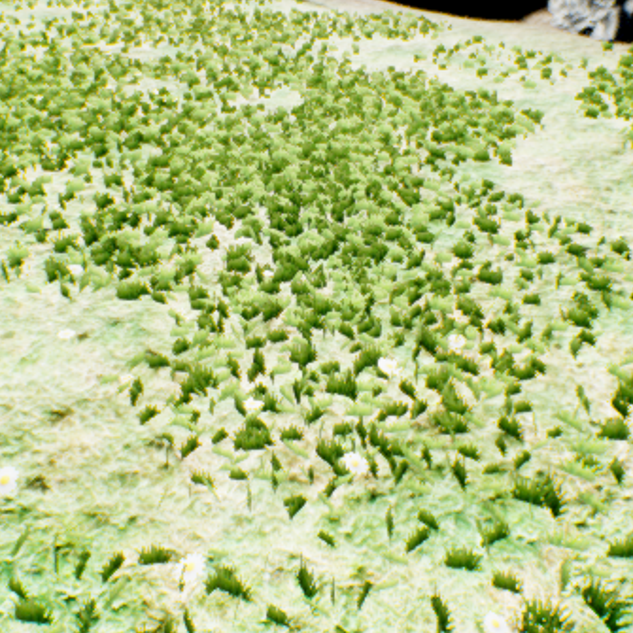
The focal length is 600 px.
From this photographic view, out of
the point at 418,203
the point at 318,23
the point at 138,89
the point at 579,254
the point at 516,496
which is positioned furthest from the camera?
the point at 318,23

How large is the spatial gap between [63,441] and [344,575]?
3.43ft

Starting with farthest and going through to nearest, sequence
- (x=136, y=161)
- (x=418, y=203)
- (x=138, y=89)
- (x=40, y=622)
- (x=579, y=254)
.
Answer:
(x=138, y=89) → (x=136, y=161) → (x=418, y=203) → (x=579, y=254) → (x=40, y=622)

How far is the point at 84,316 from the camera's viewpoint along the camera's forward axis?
2.70 metres

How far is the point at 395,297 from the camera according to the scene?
279 centimetres

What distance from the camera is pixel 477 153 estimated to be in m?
4.08

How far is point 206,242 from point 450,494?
1.77 m

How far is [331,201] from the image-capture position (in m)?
3.56

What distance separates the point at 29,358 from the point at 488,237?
2330mm

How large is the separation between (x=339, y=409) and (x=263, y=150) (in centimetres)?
236

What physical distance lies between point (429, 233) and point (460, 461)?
4.69 feet

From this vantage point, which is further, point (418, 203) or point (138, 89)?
point (138, 89)

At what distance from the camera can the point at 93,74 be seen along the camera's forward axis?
18.3ft

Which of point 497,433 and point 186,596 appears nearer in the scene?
point 186,596

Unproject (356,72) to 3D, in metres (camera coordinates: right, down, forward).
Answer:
(0.39, -2.42, 5.67)

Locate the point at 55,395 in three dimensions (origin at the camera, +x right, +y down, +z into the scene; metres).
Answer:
(-0.98, 0.28, 2.32)

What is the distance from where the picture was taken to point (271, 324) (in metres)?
2.70

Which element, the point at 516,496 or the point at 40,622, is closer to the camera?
the point at 40,622

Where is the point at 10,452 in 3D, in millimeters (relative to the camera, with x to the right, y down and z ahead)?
(-1032, 439, 2104)

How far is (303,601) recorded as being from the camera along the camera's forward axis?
1.78 metres

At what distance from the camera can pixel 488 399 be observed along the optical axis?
7.82 ft

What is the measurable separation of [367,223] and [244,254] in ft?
2.32

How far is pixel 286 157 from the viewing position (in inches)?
160
